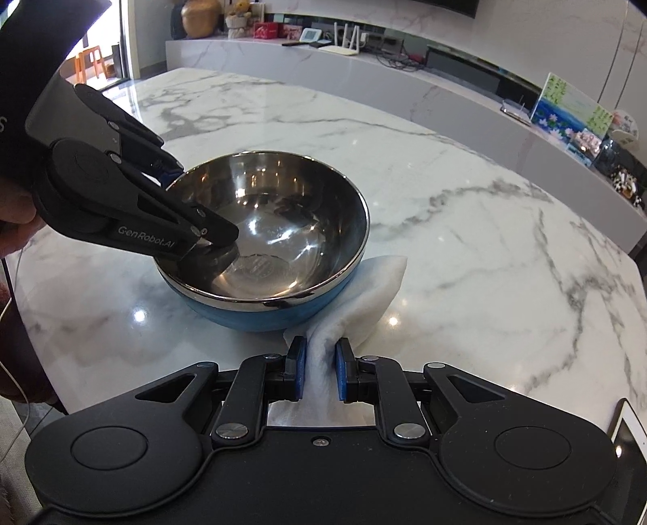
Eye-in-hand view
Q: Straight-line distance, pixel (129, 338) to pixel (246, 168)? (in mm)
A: approx. 146 millimetres
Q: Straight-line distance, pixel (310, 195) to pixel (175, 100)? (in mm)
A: approx. 461 millimetres
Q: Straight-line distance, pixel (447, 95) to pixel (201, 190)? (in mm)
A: approx. 1338 millimetres
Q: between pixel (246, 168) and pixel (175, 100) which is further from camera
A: pixel (175, 100)
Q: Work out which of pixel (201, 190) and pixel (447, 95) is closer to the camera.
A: pixel (201, 190)
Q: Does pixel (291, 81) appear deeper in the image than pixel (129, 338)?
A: yes
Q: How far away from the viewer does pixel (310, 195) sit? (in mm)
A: approx. 196 millimetres
